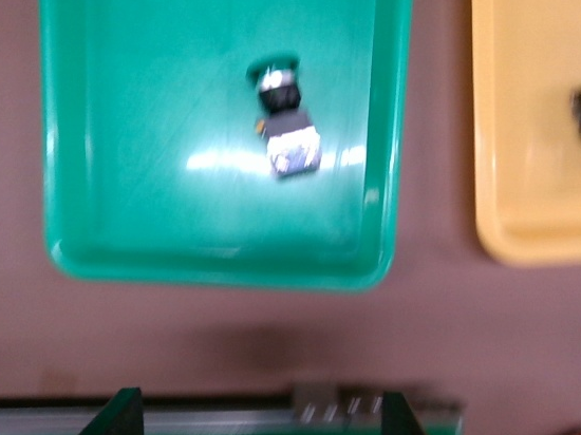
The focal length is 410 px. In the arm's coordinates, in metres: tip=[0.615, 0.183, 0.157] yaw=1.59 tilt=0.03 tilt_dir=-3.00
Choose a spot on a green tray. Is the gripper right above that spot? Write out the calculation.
Green tray: at (216, 267)
Where the gripper would land: (278, 311)
Gap right in the image ≈ -0.045 m
Gap up in the image ≈ 0.038 m
Image right, in the arm's axes = (cos(yaw), sin(yaw)) = (cos(1.59), sin(1.59)) = (-0.019, 1.000)
Image up, in the arm's axes = (-sin(yaw), cos(yaw)) = (-1.000, -0.019)
Move = gap right · image right + gap up · image up = -0.045 · (-0.019, 1.000) + 0.038 · (-1.000, -0.019) = (-0.037, -0.046) m
Target = tip + move = (0.615, 0.183) + (-0.037, -0.046) = (0.578, 0.137) m
Distance to move = √((-0.037)² + (-0.046)²) = 0.059 m
Lined up (within 0.02 m)? 0.059 ≥ 0.02, so no
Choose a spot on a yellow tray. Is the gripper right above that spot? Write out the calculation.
Yellow tray: at (523, 247)
Where the gripper would land: (278, 311)
Gap right in the image ≈ 0.181 m
Gap up in the image ≈ 0.051 m
Image right, in the arm's axes = (cos(yaw), sin(yaw)) = (cos(1.59), sin(1.59)) = (-0.019, 1.000)
Image up, in the arm's axes = (-sin(yaw), cos(yaw)) = (-1.000, -0.019)
Move = gap right · image right + gap up · image up = 0.181 · (-0.019, 1.000) + 0.051 · (-1.000, -0.019) = (-0.054, 0.180) m
Target = tip + move = (0.615, 0.183) + (-0.054, 0.180) = (0.561, 0.363) m
Distance to move = √((-0.054)² + 0.180²) = 0.188 m
Lined up (within 0.02 m)? 0.188 ≥ 0.02, so no
